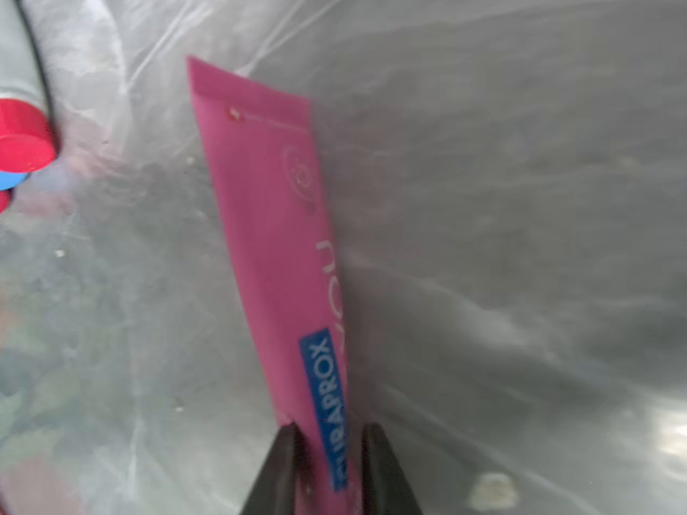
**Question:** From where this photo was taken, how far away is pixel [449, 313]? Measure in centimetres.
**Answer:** about 9.6 centimetres

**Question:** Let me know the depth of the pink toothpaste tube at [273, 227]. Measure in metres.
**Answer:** about 0.082 metres

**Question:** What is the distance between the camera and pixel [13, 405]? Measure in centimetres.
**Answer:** about 23.2 centimetres

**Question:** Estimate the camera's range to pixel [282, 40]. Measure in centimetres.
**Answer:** about 11.0 centimetres

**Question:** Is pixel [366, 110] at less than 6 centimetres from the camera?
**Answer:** no

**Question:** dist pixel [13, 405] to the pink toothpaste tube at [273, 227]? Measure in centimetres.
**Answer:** about 26.5 centimetres

